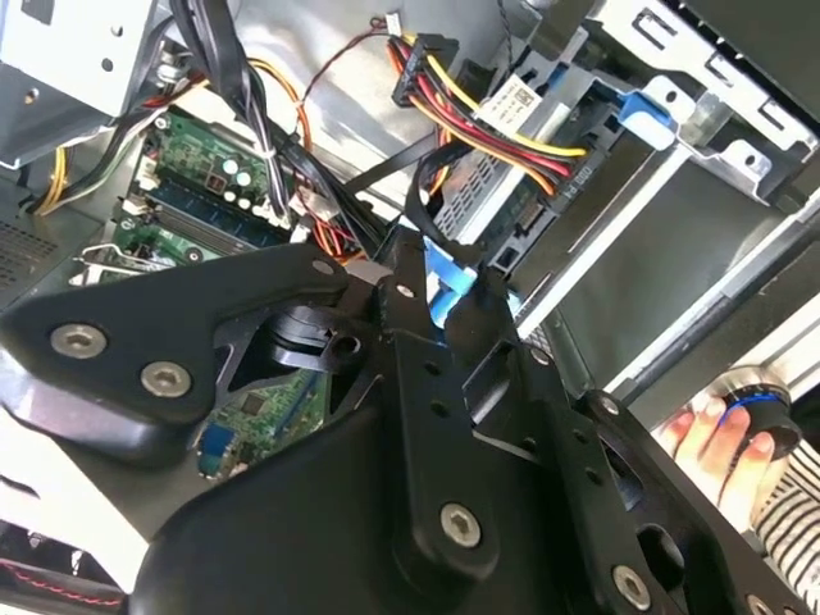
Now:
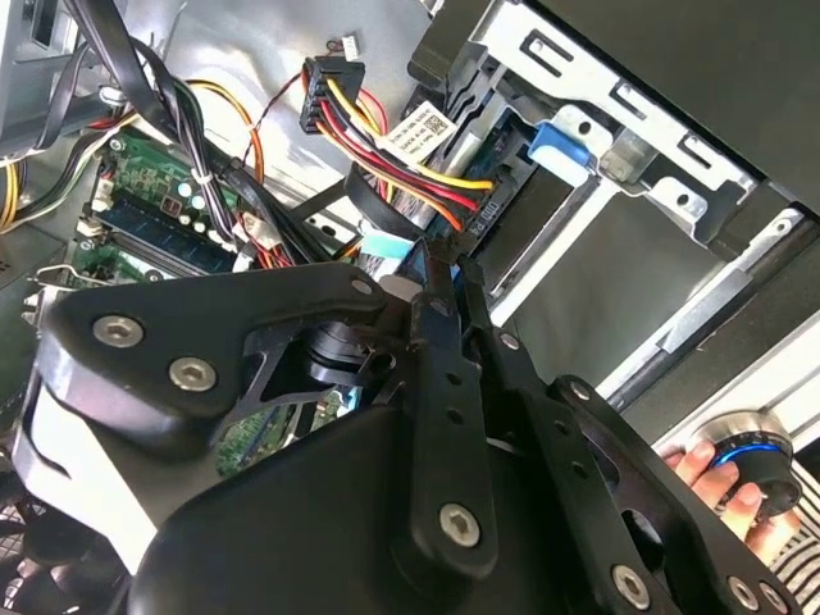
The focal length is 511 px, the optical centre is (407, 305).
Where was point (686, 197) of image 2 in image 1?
[753, 158]
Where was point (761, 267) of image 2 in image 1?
[818, 218]
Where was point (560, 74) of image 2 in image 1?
[663, 48]
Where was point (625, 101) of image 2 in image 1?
[717, 71]
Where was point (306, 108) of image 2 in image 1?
[402, 82]
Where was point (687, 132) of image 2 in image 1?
[767, 98]
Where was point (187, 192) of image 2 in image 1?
[233, 169]
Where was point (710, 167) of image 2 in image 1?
[783, 129]
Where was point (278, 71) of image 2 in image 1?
[320, 49]
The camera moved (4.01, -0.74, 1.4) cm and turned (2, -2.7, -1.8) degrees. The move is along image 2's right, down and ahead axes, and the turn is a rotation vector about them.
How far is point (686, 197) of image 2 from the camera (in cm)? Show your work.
In image 1: (753, 158)
Lens distortion: small
With the camera's turn undone = (753, 158) rotated by (-2, 2.7, 1.8) degrees = (790, 184)
Shift in x = 790 - 686 = 104 px
Pixels from centre = 790 - 407 = 383 px
Depth = (focal length · move right - pixels from centre · move ahead) / shift = (511 · 4.01 - 383 · 1.4) / 104 = (2049.11 - 536.2) / 104 = 1512.91 / 104 = 14.5 cm
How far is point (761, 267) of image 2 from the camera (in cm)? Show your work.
In image 1: (818, 218)
Lens distortion: small
With the camera's turn undone = (818, 218) rotated by (-2, 2.7, 1.8) degrees = (859, 247)
Shift in x = 859 - 761 = 98 px
Pixels from centre = 859 - 407 = 452 px
Depth = (focal length · move right - pixels from centre · move ahead) / shift = (511 · 4.01 - 452 · 1.4) / 98 = (2049.11 - 632.8) / 98 = 1416.31 / 98 = 14.5 cm
